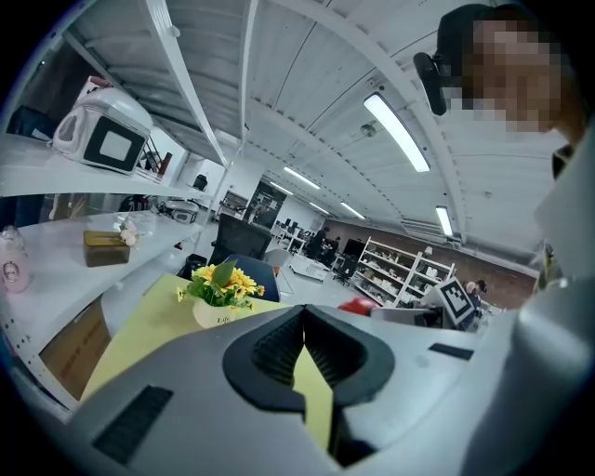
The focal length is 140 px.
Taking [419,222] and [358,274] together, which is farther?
[358,274]

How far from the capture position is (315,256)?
4587mm

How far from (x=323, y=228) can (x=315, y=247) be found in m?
1.057

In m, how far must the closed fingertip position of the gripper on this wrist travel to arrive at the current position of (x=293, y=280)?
3.146

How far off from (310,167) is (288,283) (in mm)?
3267

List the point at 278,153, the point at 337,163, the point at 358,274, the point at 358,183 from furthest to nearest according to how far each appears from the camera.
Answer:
the point at 358,274 → the point at 278,153 → the point at 358,183 → the point at 337,163

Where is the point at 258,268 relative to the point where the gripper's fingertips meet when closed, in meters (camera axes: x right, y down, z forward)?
(-0.267, 0.139, 0.754)

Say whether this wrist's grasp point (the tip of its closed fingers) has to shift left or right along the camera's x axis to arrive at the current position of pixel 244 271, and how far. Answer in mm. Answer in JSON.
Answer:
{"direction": "left", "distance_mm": 334}

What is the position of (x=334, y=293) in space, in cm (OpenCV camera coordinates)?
(88.1, 142.3, 343.1)

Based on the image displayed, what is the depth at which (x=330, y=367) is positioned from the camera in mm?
71

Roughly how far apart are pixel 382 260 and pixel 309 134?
427.2 centimetres

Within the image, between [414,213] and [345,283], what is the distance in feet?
10.292

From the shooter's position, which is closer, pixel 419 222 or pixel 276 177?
pixel 419 222

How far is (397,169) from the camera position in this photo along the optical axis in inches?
88.44

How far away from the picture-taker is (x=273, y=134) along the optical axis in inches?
116.78

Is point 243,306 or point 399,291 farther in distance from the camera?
point 399,291

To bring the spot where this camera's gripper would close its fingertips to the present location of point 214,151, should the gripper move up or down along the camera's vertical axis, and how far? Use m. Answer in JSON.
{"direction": "up", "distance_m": 0.809}

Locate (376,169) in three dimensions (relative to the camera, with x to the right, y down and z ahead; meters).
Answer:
(1.626, -1.445, 2.596)

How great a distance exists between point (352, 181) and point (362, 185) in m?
0.287

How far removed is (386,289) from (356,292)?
949mm

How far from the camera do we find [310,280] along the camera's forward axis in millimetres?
3662

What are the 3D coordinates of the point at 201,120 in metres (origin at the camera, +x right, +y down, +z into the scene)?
(-0.518, -0.620, 0.522)

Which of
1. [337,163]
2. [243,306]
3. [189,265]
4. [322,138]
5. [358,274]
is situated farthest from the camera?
[358,274]

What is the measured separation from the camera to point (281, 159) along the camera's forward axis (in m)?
4.195

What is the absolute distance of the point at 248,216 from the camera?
16.246ft

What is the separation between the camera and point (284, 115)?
2191 mm

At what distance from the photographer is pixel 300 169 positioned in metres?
4.369
